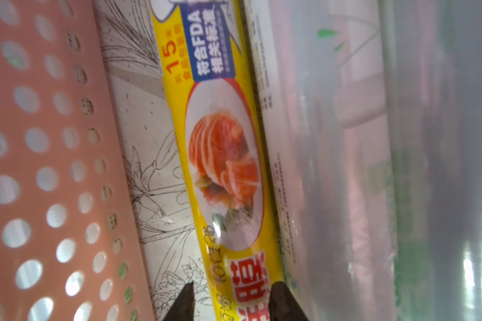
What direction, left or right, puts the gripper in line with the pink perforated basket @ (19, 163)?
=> left
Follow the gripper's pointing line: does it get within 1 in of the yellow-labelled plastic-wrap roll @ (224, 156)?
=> no
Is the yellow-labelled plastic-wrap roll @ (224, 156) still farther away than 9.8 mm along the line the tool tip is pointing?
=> yes
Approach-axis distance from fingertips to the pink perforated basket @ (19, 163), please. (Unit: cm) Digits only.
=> 0.7
